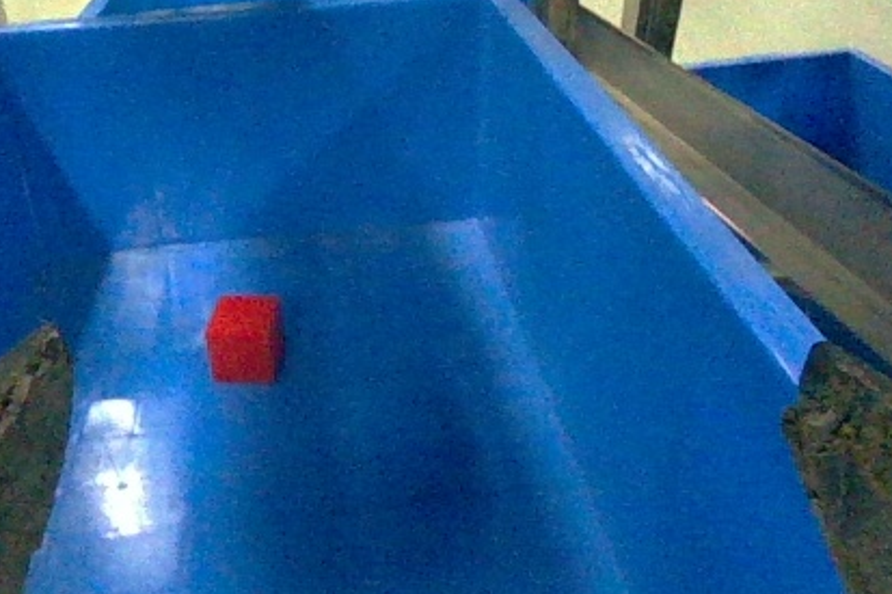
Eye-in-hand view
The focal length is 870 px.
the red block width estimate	4.3 cm
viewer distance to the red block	47.4 cm
